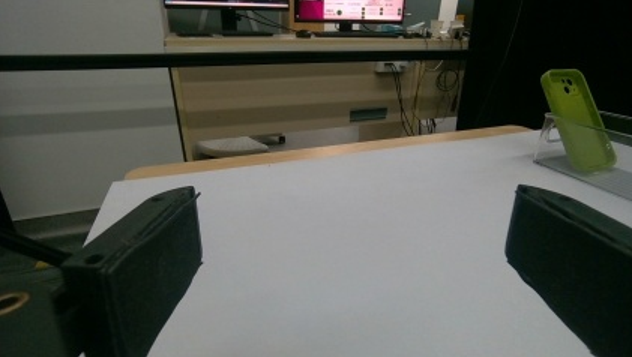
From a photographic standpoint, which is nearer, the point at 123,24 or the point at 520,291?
the point at 520,291

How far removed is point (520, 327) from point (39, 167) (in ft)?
5.204

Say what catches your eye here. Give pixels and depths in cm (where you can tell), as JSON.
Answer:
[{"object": "tray", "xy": [592, 177], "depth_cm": 41.3}, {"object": "case", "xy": [575, 117]}]

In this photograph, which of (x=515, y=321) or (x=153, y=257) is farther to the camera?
(x=515, y=321)

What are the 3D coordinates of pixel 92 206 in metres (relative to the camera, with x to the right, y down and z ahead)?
(-0.946, 0.117, 1.371)

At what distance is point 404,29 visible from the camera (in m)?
1.851

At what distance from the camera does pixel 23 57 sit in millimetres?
885

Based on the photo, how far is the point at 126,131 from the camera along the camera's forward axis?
1.301m

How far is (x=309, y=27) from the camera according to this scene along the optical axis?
6.002 ft

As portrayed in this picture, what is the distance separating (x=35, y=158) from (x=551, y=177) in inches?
62.82

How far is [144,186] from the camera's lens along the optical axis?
39.6cm

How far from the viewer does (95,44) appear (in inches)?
44.78

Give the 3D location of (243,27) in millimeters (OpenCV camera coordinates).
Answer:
(-430, -902, 1940)

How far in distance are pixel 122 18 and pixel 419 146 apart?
1.155 metres

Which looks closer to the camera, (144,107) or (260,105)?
(144,107)

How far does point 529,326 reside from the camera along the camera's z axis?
0.218 m

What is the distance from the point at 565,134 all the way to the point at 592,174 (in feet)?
0.203

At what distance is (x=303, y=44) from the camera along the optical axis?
1394 millimetres
